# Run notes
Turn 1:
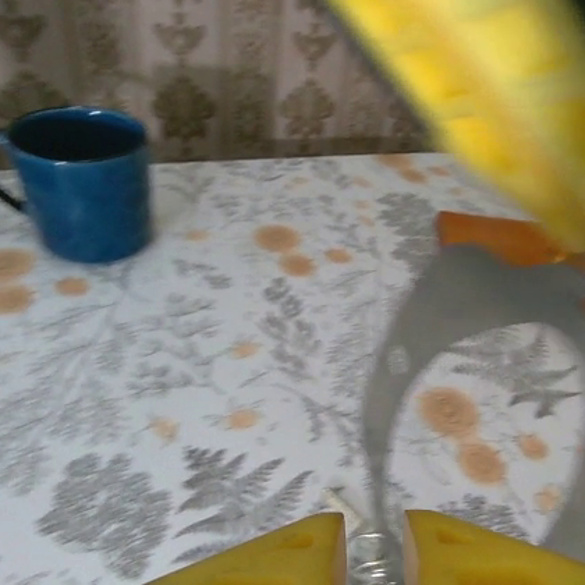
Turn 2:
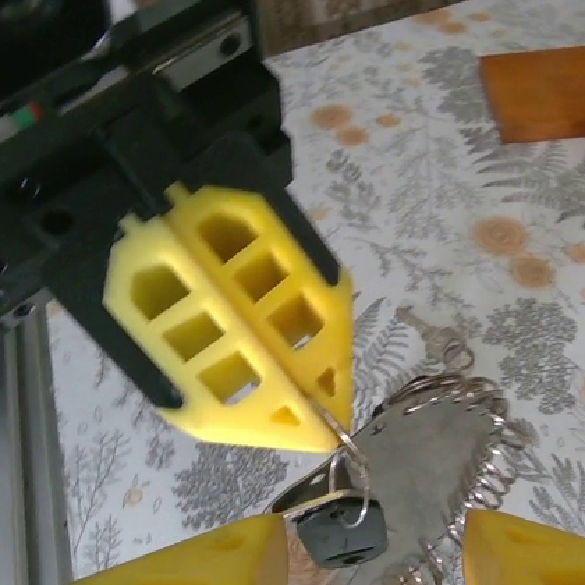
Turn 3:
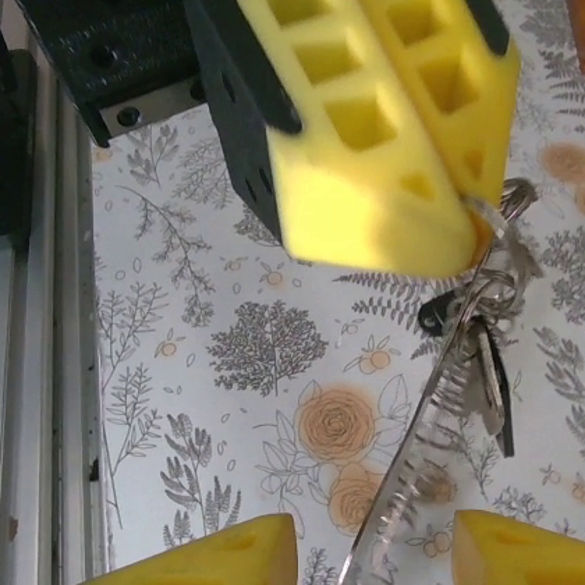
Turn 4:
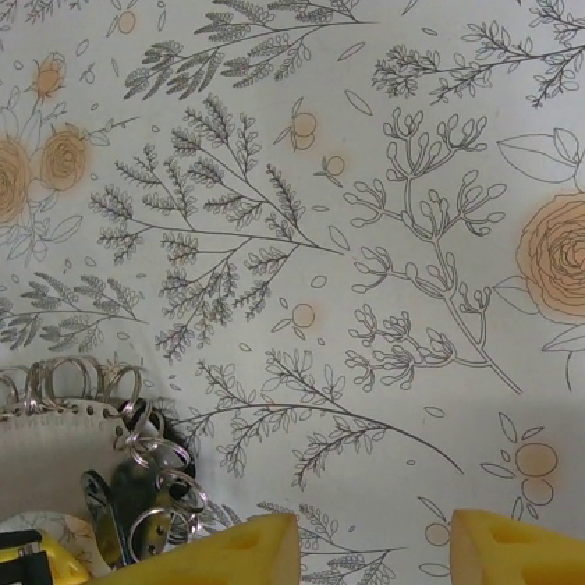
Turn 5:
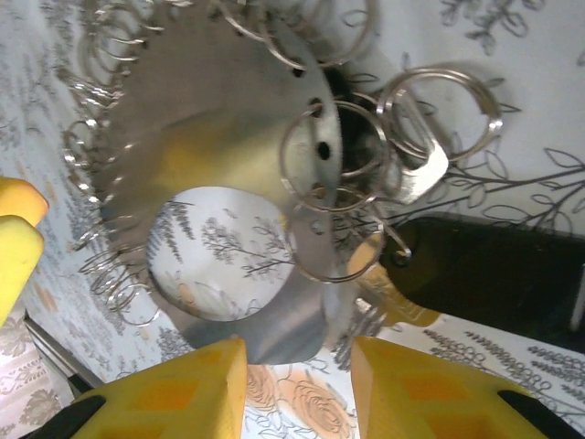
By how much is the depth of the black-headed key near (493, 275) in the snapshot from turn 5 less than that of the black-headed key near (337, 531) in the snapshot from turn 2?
0.062 m

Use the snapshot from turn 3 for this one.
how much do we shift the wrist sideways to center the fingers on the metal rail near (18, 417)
left by 0.178 m

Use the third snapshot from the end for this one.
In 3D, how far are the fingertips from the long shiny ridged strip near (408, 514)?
0.167 m

